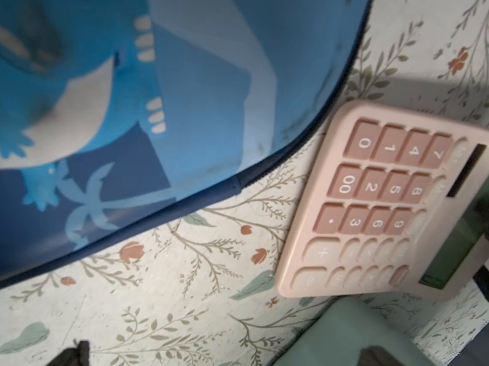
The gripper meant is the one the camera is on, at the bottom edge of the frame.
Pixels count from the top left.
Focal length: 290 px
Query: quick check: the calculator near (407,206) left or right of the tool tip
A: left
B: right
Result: B
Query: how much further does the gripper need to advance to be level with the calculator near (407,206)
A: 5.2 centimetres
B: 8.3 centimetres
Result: B
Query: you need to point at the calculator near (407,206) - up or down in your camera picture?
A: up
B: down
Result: A
